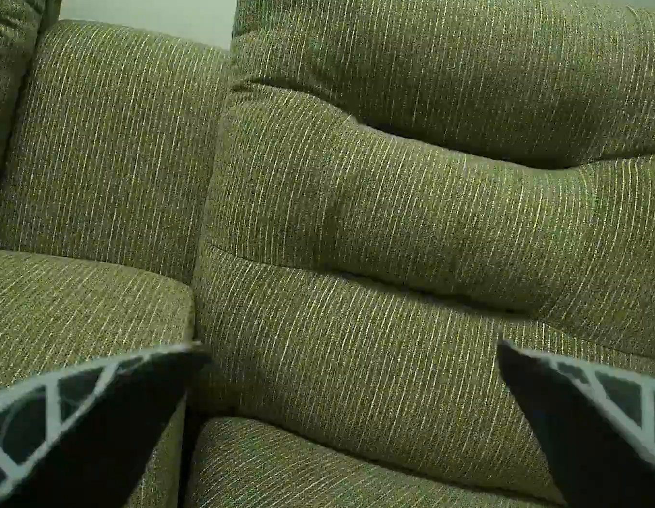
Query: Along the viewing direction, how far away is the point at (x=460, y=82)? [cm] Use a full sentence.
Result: The range from the camera to the point at (x=460, y=82) is 57 cm.
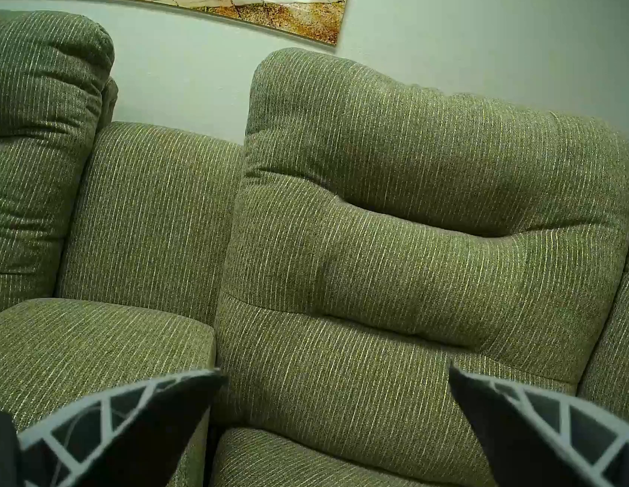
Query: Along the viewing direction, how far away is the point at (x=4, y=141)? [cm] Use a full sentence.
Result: The range from the camera to the point at (x=4, y=141) is 55 cm.
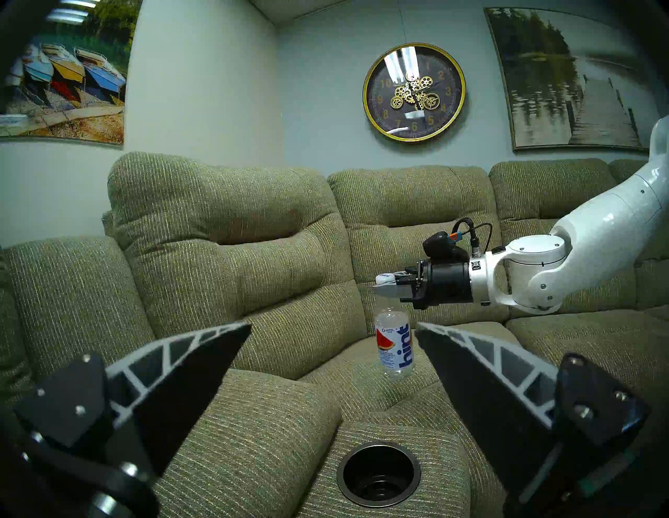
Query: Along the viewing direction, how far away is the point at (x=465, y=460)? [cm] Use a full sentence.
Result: The range from the camera to the point at (x=465, y=460) is 31 cm.
